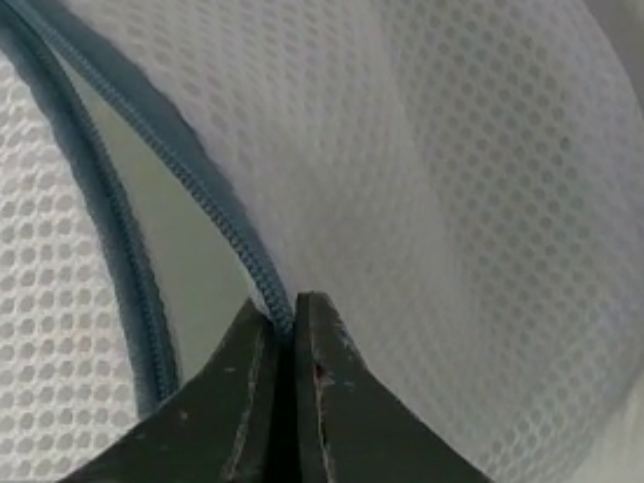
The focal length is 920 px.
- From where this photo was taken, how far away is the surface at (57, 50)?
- 14.0 cm
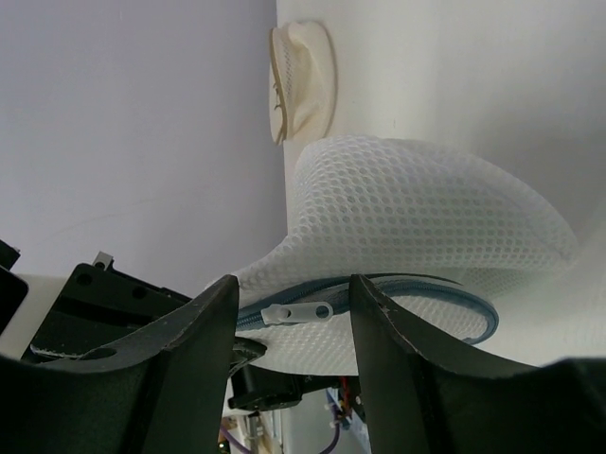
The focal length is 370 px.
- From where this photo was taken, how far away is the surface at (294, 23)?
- 49.8 cm
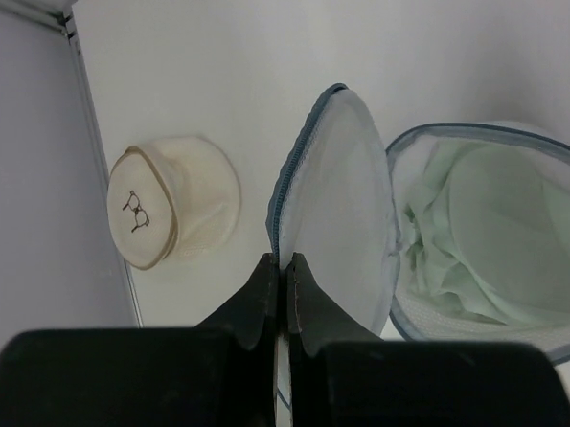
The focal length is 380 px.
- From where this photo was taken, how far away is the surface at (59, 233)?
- 56.9 cm
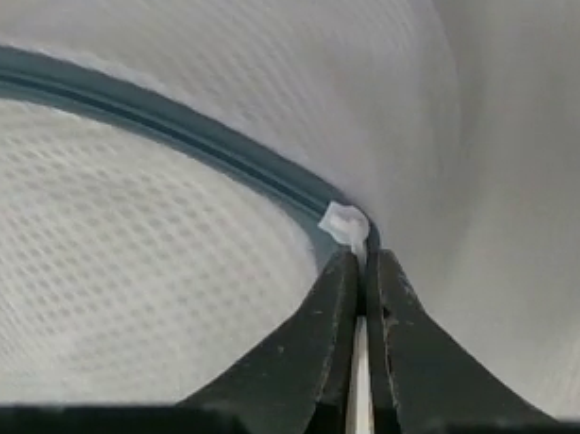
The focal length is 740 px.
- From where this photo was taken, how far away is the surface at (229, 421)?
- 3.6 cm
